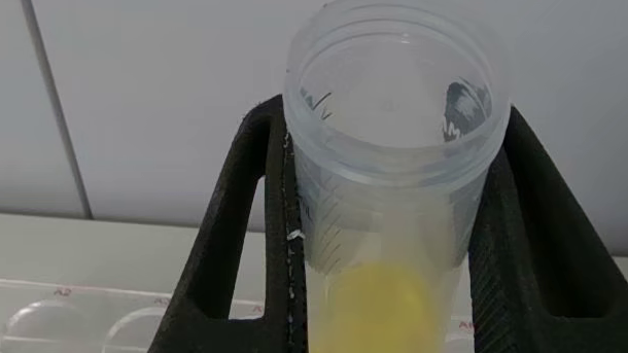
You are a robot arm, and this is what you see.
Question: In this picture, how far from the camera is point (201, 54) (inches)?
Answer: 12.1 in.

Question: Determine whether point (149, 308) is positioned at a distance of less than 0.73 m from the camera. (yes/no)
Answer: Yes.

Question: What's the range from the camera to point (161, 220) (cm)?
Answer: 38.3 cm.

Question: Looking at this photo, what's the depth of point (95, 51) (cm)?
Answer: 31.1 cm.

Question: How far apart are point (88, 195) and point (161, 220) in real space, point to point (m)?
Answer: 0.043 m.

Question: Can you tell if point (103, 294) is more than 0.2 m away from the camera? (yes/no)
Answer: Yes.

